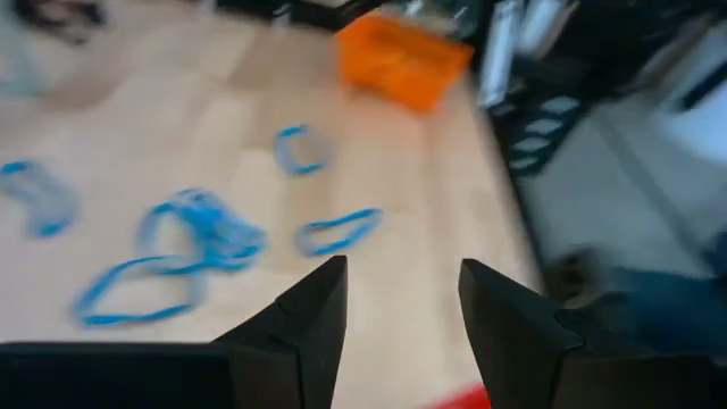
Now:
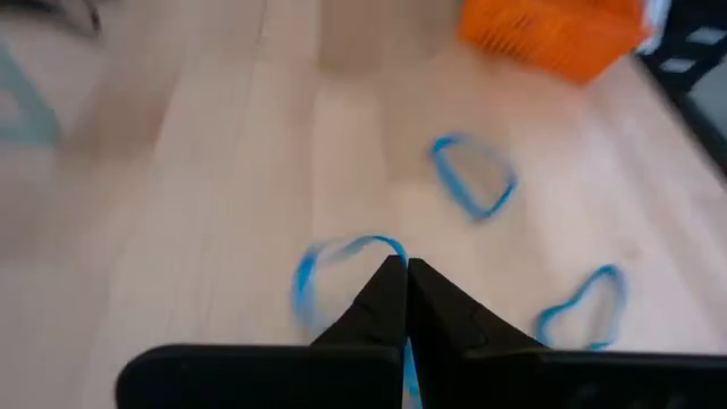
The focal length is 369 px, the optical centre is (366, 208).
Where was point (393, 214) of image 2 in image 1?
[235, 162]
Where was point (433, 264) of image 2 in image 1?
[249, 190]
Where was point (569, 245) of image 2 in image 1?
[354, 198]
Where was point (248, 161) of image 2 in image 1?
[152, 123]
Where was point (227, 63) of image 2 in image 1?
[163, 72]
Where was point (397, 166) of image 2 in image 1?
[251, 139]
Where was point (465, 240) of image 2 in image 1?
[278, 182]
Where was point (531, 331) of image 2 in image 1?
[298, 233]
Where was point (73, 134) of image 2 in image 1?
[47, 94]
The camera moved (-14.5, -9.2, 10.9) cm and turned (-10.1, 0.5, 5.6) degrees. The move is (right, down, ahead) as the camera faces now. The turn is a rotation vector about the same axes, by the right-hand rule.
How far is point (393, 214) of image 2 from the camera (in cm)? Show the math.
Same point in image 1: (235, 162)
Lens distortion: small
Without the rotation = (235, 162) rotated by (10.1, -0.5, -5.6) degrees = (219, 108)
Shift in x = 219 - 393 = -174 px
Pixels from centre = 219 - 366 = -147 px
Depth = (focal length · move right - pixels from centre · move ahead) / shift = (369 · (-14.5) - (-147) · 10.9) / (-174) = (-5350.5 - (-1602.3)) / (-174) = -3748.2 / (-174) = 21.5 cm
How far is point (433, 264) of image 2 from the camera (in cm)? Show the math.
Same point in image 1: (249, 190)
Lens distortion: small
Without the rotation = (249, 190) rotated by (10.1, -0.5, -5.6) degrees = (238, 136)
Shift in x = 238 - 433 = -195 px
Pixels from centre = 238 - 366 = -128 px
Depth = (focal length · move right - pixels from centre · move ahead) / shift = (369 · (-14.5) - (-128) · 10.9) / (-195) = (-5350.5 - (-1395.2)) / (-195) = -3955.3 / (-195) = 20.3 cm
